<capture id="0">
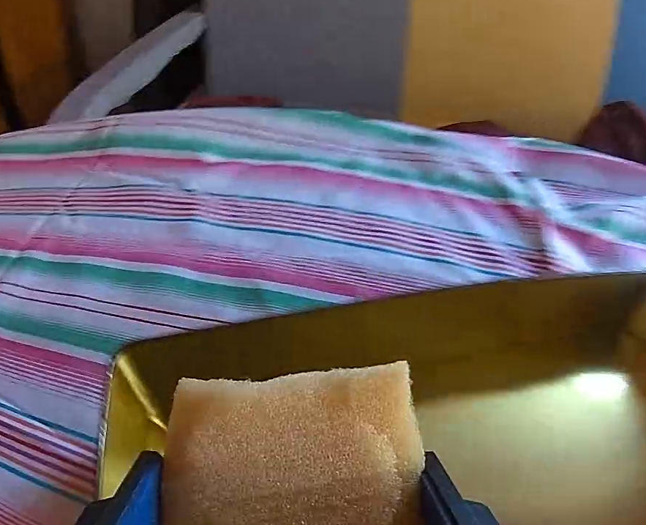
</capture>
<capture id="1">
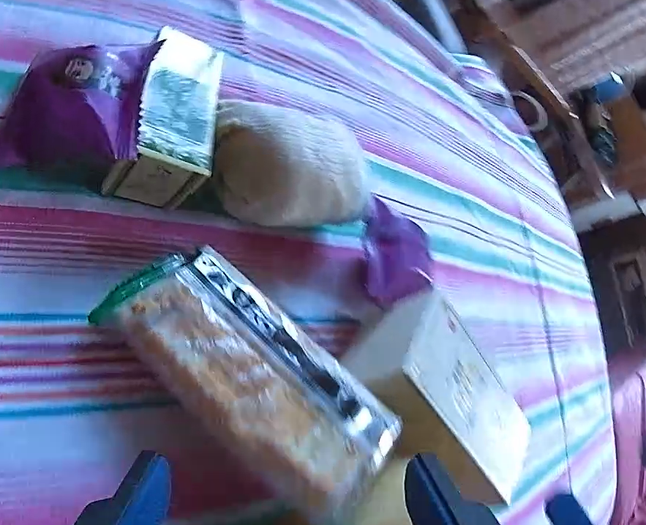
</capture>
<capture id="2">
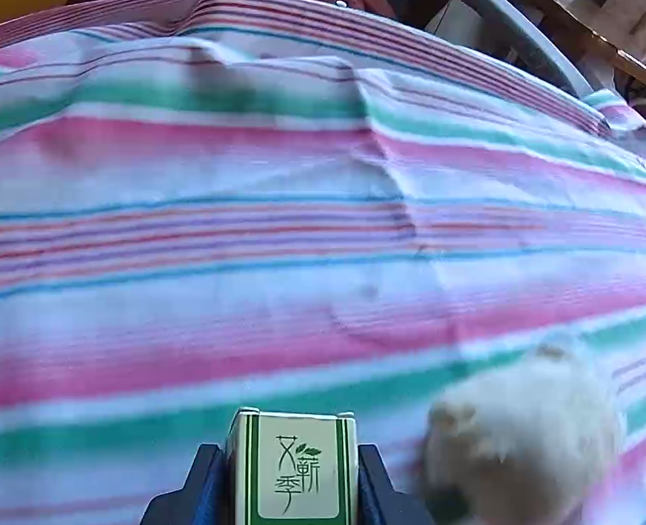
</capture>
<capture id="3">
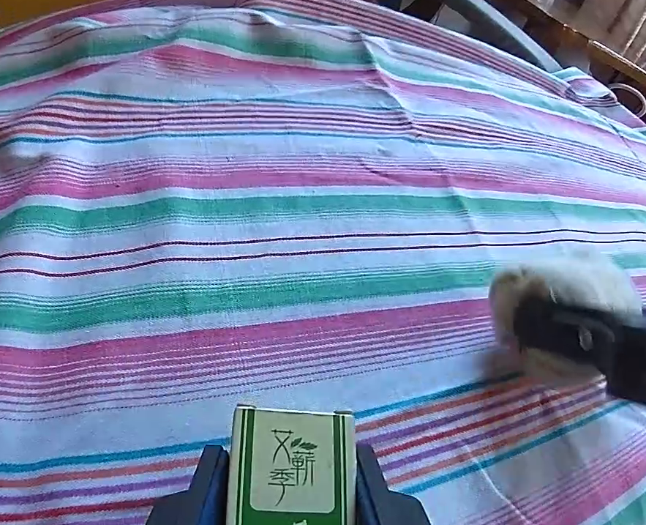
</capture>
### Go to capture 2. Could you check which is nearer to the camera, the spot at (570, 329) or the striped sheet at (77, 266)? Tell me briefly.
Pretty sure it's the striped sheet at (77, 266).

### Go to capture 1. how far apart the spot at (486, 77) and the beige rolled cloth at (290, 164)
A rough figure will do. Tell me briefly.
That's roughly 0.51 m.

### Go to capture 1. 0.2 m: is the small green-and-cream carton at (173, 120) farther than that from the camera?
nope

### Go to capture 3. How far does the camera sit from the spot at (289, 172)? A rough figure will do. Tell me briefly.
The spot at (289, 172) sits about 0.21 m away.

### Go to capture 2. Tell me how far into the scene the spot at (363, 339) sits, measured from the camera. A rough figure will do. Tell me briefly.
0.15 m.

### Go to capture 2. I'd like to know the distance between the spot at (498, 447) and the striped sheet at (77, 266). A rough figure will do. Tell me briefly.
Approximately 0.14 m.

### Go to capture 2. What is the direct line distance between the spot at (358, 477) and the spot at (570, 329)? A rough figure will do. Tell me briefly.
Roughly 0.15 m in a straight line.

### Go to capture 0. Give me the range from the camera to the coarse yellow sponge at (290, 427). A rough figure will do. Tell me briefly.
About 0.11 m.

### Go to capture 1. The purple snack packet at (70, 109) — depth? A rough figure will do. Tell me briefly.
0.12 m.

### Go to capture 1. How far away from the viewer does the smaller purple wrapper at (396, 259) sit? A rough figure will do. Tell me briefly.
Its depth is about 0.21 m.

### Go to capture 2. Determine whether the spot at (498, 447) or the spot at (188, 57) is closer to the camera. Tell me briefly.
The spot at (498, 447) is nearer.

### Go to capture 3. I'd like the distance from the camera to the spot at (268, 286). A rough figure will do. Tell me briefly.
0.17 m or so.

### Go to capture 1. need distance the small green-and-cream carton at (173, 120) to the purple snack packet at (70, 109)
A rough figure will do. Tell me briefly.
It's about 0.04 m.

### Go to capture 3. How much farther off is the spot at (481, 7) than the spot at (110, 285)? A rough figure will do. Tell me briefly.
0.47 m more distance.

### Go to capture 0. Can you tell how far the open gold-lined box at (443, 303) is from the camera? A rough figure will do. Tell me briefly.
It's 0.18 m away.

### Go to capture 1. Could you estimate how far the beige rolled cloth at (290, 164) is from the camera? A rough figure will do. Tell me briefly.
I'd estimate 0.17 m.

